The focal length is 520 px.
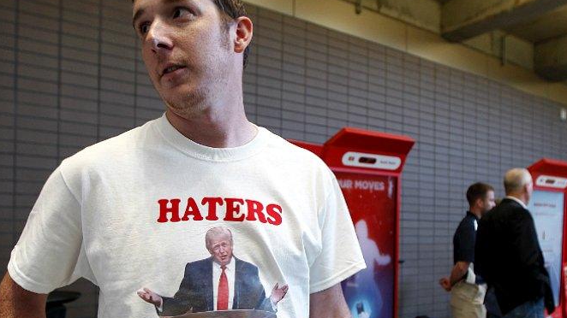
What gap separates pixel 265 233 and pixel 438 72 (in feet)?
17.7

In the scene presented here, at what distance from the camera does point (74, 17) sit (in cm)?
365

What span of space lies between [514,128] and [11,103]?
576 cm

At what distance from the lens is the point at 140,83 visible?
12.8ft

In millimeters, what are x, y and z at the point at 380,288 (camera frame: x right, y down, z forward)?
(669, 893, 3462)

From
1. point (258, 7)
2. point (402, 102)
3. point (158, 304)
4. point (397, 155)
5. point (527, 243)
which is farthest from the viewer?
point (402, 102)

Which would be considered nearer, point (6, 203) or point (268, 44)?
point (6, 203)

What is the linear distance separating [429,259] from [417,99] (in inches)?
69.7

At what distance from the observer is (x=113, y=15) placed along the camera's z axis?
3.81m

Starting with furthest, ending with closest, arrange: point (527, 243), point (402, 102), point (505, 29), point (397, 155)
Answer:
point (505, 29)
point (402, 102)
point (397, 155)
point (527, 243)

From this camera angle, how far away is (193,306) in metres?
0.80

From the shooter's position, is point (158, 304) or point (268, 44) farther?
point (268, 44)

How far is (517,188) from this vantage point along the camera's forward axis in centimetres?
289

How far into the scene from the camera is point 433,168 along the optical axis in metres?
5.62

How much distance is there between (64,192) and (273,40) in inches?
152

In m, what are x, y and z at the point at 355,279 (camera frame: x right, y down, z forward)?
(0.48, 0.80, 3.36)

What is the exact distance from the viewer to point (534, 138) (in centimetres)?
694

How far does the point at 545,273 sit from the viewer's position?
2.70 metres

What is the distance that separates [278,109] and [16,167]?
2.04 metres

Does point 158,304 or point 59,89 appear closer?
point 158,304

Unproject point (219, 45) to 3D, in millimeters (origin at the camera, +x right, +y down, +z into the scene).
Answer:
(-107, -193, 904)

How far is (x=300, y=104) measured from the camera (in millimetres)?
4676

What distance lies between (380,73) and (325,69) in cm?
75
